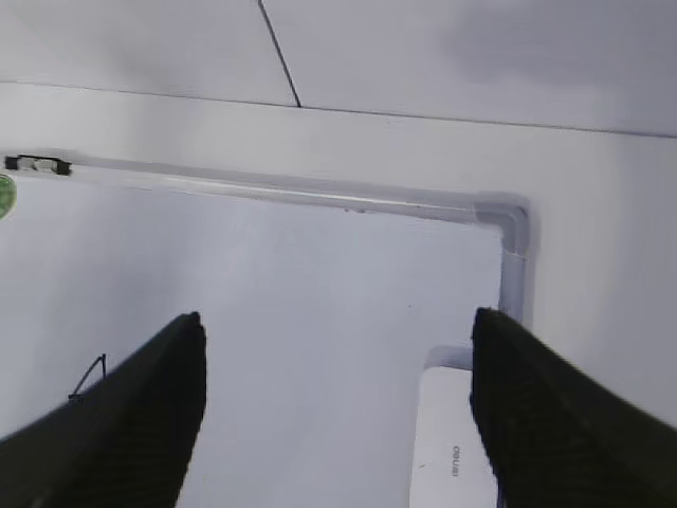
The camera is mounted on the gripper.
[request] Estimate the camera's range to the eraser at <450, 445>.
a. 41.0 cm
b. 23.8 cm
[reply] a
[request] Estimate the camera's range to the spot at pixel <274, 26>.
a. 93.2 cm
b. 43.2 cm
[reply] b
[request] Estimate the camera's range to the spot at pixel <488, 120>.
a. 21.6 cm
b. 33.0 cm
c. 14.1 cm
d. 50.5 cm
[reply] d
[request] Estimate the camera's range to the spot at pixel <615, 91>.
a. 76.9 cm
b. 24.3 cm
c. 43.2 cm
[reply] c
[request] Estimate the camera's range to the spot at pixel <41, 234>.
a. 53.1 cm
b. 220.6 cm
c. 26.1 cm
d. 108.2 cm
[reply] a
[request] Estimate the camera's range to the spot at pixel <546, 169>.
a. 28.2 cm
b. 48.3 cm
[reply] b
